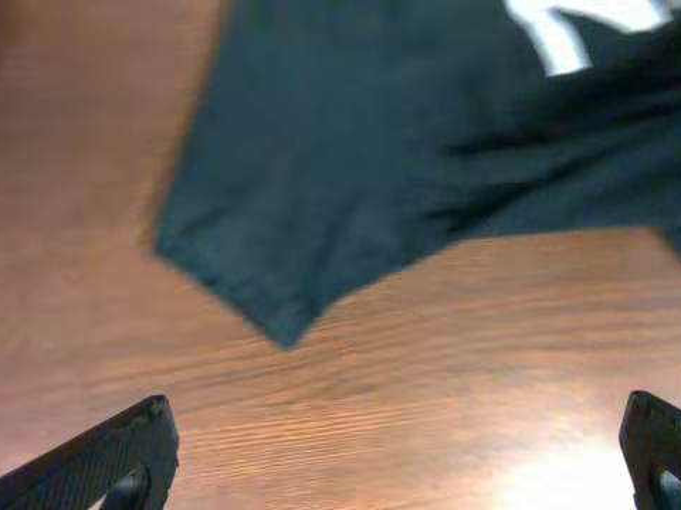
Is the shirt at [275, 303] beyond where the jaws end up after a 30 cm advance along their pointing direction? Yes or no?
no

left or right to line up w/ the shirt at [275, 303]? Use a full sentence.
For alignment with the shirt at [275, 303], the direction of travel is left.

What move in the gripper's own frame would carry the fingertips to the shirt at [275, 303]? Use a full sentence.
The gripper should go 6.5 cm left, 5.5 cm down and 13.2 cm forward.

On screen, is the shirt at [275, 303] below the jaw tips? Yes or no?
No.

